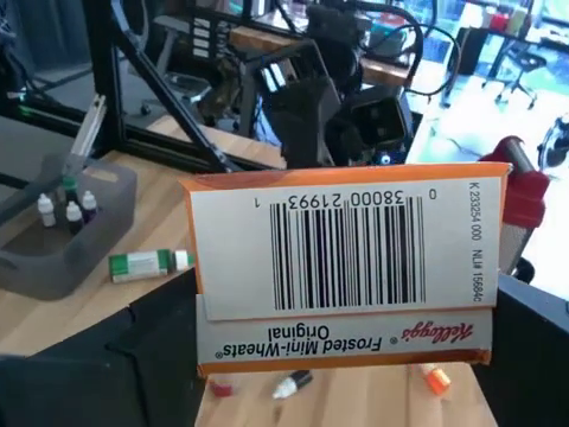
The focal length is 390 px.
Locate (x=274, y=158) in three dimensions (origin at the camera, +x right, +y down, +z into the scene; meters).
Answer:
(-0.020, -0.117, 0.817)

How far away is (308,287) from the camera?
7.9cm

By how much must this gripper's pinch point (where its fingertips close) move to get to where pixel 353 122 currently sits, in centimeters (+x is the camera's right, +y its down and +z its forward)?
(4.5, -9.8, 23.2)

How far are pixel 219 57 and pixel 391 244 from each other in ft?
6.30

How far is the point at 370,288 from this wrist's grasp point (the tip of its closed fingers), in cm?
3.1

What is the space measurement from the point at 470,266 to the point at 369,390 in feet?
1.37

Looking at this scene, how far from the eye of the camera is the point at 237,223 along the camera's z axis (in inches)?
3.08

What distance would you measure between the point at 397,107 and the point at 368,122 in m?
0.03

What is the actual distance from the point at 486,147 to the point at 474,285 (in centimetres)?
335.2

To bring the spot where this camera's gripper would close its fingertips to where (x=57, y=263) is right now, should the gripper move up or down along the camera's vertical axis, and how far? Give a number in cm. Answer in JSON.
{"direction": "down", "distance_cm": 3.8}

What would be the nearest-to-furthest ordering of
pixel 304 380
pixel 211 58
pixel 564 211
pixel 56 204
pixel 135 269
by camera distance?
pixel 304 380
pixel 135 269
pixel 56 204
pixel 211 58
pixel 564 211

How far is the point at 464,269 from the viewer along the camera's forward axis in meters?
0.08

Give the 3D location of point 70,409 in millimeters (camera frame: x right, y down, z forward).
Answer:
(-25, 23, 46)

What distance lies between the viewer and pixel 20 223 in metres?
0.55

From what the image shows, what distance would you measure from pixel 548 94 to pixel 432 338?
454.8 cm

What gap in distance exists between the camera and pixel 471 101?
373.7 centimetres

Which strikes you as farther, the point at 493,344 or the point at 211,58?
the point at 211,58

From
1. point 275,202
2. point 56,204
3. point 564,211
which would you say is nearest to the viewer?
point 275,202

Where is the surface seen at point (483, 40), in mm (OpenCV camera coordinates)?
(1892, -1643, 3519)

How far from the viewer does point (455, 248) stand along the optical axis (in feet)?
0.25

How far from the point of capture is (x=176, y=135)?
80.8cm

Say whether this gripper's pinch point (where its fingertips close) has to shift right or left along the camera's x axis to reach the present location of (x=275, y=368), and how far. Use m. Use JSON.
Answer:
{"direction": "left", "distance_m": 0.019}

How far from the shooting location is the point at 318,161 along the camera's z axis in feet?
0.84

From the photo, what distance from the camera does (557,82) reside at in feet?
11.66

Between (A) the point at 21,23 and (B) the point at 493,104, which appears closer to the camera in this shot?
(A) the point at 21,23

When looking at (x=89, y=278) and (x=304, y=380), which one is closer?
(x=304, y=380)

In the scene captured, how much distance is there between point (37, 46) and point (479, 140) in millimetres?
3369
